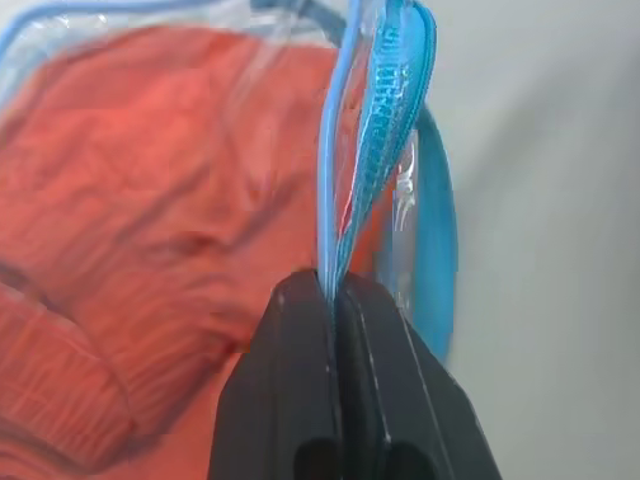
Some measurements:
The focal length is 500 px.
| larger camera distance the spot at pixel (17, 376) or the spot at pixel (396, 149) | The spot at pixel (17, 376). |
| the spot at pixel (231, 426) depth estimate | 0.059 metres. |
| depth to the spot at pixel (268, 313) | 0.075 metres. |
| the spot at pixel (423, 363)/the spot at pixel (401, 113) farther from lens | The spot at pixel (401, 113). |
